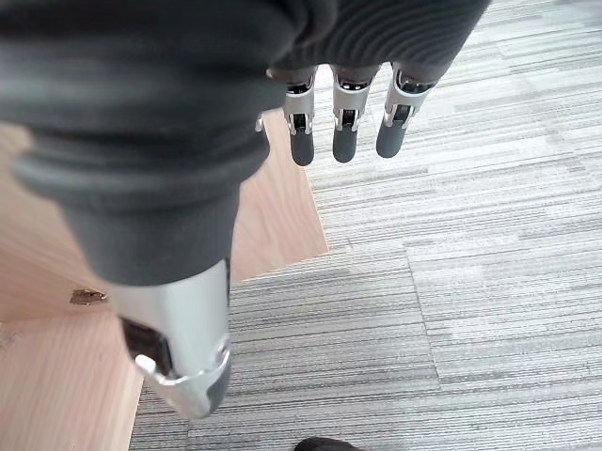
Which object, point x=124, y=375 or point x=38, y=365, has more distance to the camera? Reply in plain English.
Point x=124, y=375 sits farther back.
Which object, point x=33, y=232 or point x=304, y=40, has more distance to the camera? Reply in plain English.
Point x=33, y=232 sits farther back.
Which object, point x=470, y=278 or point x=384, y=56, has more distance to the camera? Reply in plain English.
Point x=470, y=278 sits farther back.
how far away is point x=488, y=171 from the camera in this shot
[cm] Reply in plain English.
64.7 cm or so.
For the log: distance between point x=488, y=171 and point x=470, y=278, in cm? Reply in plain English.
Approximately 26.5 cm.
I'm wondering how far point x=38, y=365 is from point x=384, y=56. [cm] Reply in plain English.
Close to 57.5 cm.
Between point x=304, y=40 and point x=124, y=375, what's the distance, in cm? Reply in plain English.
Around 60.0 cm.
